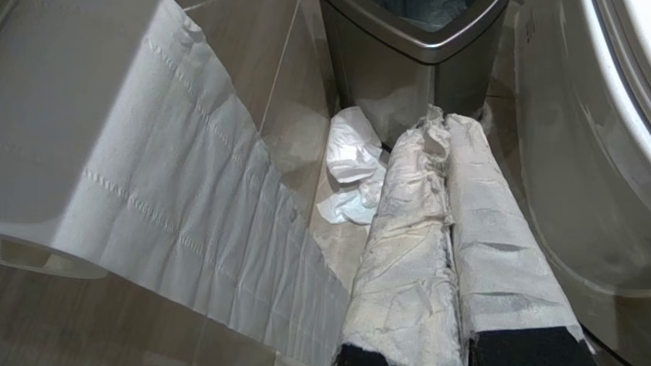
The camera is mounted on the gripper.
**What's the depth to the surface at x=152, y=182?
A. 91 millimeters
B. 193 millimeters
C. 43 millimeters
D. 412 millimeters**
B

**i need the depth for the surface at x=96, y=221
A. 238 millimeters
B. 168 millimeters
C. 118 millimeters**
B

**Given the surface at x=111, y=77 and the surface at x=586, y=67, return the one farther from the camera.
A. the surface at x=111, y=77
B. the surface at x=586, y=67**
B

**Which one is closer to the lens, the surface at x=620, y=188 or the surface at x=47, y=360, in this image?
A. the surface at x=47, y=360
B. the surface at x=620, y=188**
A

